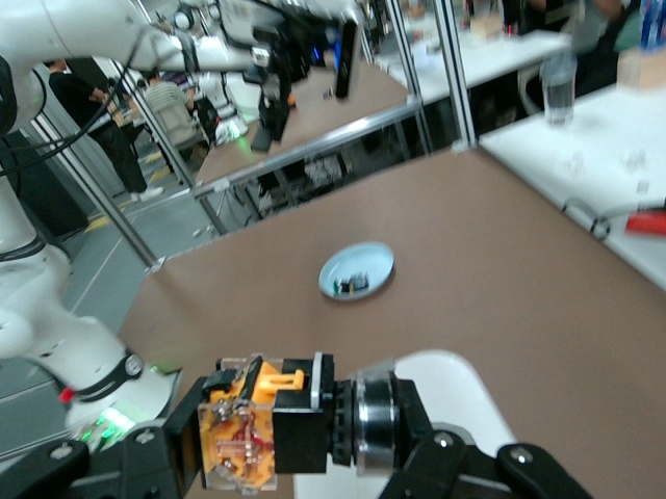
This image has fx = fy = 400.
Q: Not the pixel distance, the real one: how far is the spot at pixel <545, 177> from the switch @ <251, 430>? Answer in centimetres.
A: approx 107.3 centimeters
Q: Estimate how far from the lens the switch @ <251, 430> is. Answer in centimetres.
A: I'd say 12.6 centimeters.
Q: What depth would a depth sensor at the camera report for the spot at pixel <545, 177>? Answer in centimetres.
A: Roughly 101.1 centimeters from the viewpoint.
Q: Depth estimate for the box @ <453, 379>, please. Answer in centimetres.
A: 49.1 centimeters, roughly.
